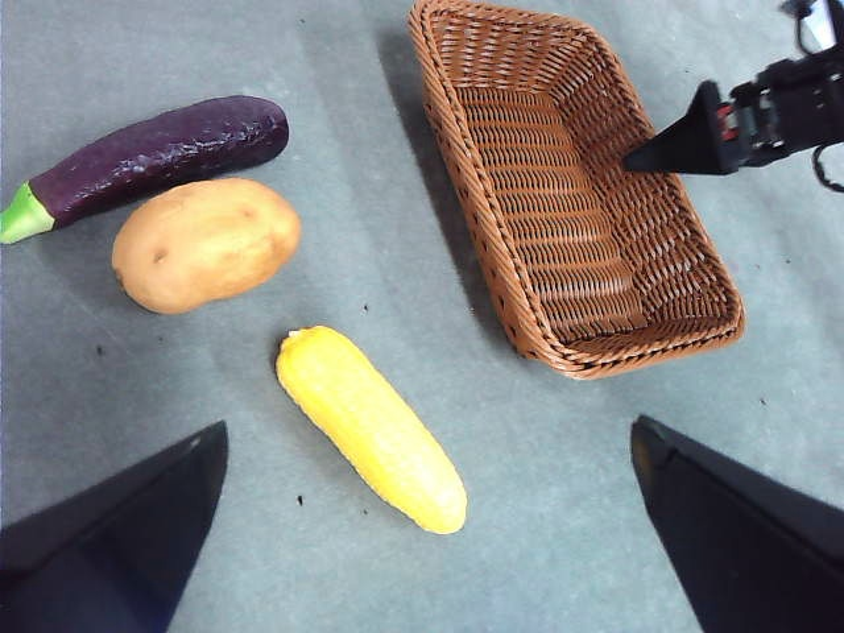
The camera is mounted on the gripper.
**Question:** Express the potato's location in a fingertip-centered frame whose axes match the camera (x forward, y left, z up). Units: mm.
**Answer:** (158, 110, 63)

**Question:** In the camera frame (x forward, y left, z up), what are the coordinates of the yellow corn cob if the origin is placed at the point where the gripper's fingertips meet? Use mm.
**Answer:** (170, 30, -28)

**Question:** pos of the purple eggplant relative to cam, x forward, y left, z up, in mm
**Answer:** (324, 146, 86)

